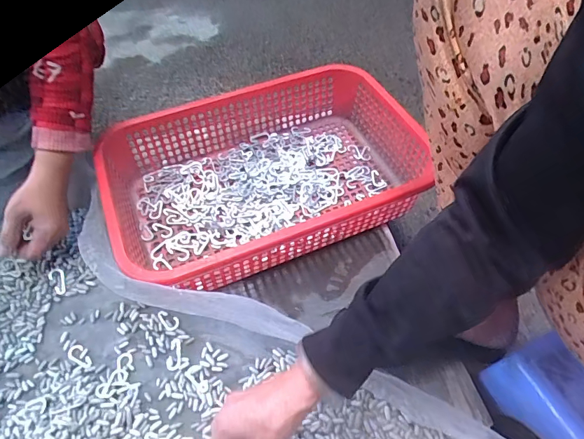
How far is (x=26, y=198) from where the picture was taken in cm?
50.7

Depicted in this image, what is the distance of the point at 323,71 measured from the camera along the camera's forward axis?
2.351ft

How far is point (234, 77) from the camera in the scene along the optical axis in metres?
1.16

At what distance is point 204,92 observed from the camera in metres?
1.11

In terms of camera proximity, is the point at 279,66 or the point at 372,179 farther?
the point at 279,66

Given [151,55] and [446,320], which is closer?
[446,320]

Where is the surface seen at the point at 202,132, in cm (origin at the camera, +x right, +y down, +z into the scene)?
(-15.2, -14.7, 71.1)

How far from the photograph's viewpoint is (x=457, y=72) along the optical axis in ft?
1.18

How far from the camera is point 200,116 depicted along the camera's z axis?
0.69 metres

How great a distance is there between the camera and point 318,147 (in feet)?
2.43

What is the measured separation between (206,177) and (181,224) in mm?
97

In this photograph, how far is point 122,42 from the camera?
1.22 meters

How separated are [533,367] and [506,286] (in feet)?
0.63

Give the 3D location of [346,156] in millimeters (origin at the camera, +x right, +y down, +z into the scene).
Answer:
(95, -112, 737)

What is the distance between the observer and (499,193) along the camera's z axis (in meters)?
0.30

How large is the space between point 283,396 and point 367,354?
0.284ft

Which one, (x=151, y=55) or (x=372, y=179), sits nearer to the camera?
(x=372, y=179)

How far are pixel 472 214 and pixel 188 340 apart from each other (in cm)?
38.3

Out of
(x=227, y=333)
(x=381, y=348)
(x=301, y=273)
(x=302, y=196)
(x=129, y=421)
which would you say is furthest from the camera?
(x=302, y=196)

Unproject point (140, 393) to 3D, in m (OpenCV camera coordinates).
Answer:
(-0.179, 0.206, 0.496)

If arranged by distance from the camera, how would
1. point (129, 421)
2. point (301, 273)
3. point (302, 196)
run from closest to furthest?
point (129, 421), point (301, 273), point (302, 196)

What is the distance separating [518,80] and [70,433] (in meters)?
0.55

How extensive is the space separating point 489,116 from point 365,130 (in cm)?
40.0
